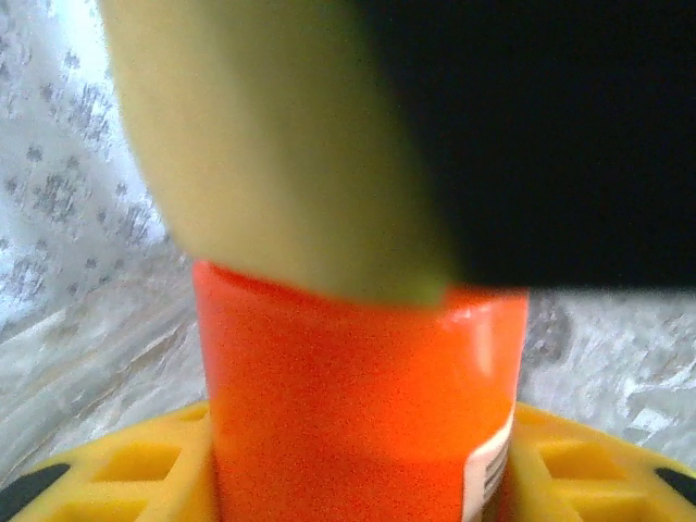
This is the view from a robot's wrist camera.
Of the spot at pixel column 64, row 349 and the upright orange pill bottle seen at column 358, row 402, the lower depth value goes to the upright orange pill bottle seen at column 358, row 402.
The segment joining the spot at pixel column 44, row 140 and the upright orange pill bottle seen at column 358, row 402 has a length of 44.0 cm.
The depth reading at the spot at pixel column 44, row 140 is 37.2 cm.
